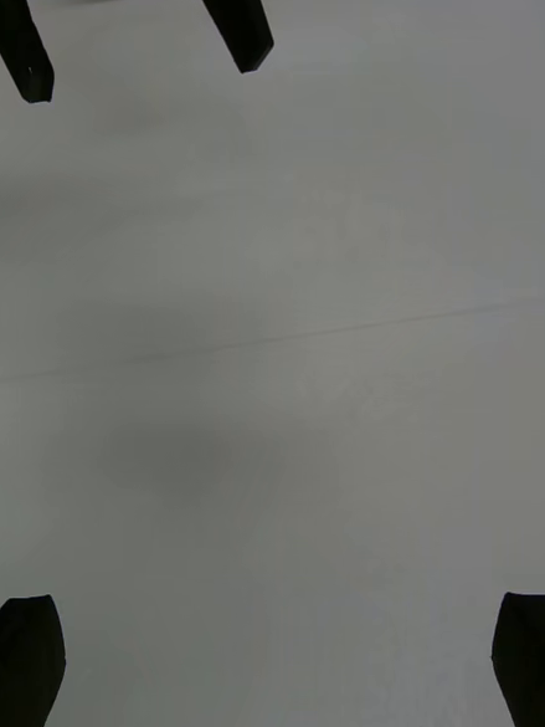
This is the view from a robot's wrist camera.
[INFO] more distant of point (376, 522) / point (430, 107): point (430, 107)
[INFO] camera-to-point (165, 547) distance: 305 mm
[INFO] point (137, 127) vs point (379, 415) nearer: point (379, 415)
